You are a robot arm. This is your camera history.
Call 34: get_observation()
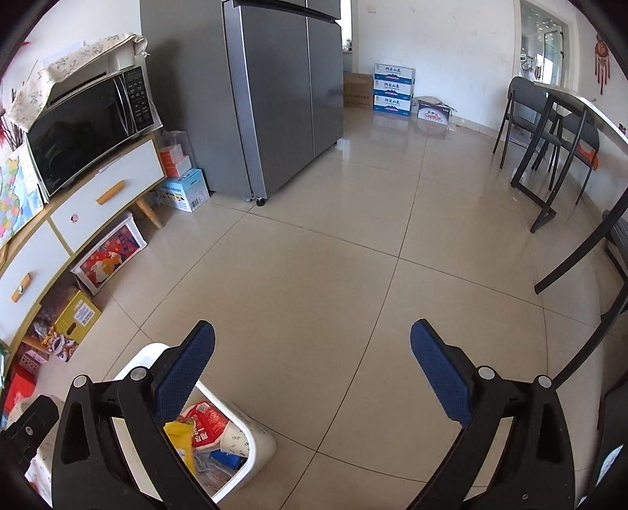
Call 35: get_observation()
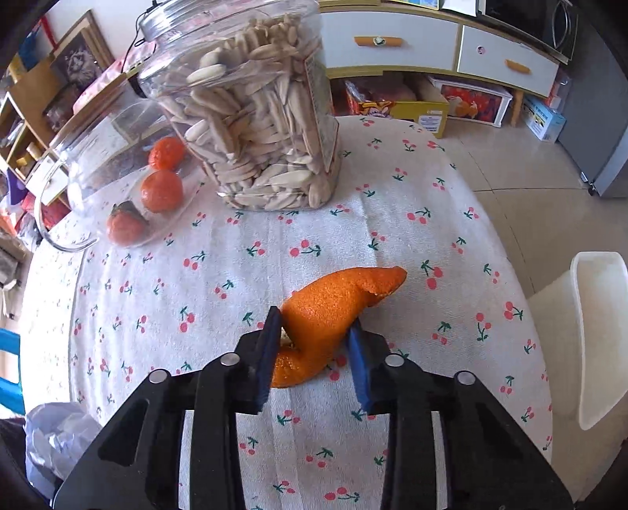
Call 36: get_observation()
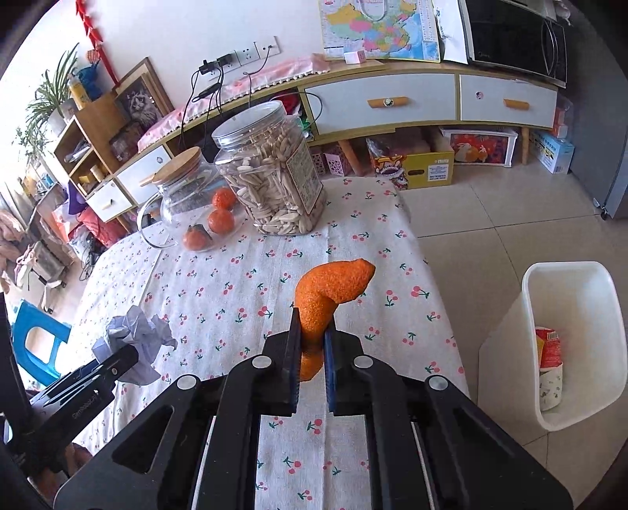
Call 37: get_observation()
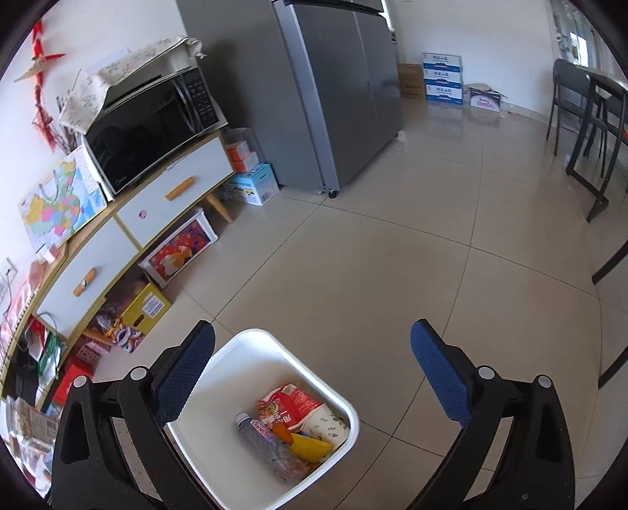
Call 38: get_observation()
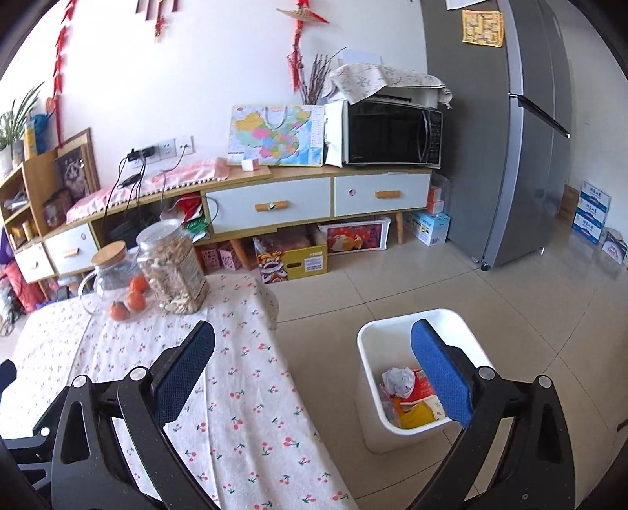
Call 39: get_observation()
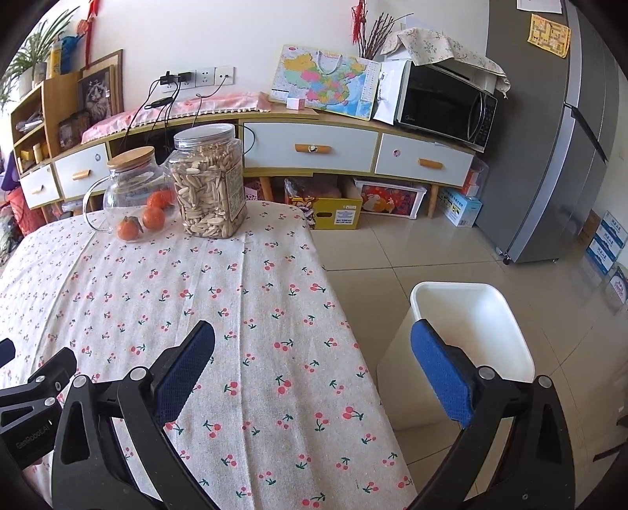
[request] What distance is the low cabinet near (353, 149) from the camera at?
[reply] 806 mm
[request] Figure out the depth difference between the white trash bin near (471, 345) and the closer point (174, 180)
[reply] 145 mm
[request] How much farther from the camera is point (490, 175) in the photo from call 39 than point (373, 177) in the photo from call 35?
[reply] 762 mm
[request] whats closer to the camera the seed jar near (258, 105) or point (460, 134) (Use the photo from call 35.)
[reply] the seed jar near (258, 105)
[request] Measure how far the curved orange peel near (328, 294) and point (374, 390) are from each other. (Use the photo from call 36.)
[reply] 48 mm
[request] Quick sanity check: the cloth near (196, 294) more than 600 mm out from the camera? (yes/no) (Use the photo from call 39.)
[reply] no
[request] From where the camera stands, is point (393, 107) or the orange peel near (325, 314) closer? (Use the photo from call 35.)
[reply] the orange peel near (325, 314)
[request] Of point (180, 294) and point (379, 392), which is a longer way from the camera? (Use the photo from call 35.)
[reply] point (180, 294)
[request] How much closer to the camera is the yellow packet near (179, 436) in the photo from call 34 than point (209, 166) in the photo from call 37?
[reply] 518 mm
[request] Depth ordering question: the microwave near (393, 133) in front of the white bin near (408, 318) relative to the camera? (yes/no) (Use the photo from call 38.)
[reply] no
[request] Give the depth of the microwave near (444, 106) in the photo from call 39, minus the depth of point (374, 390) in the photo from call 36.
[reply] 601 mm
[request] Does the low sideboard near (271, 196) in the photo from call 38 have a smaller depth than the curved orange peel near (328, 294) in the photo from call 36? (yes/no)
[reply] no
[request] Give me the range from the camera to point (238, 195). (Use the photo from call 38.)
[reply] 830 mm
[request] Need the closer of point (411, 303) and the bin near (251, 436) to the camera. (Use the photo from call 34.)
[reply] the bin near (251, 436)
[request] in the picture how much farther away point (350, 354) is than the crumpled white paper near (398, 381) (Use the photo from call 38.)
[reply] 204 mm
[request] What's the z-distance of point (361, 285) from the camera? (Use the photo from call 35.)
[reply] 111 mm
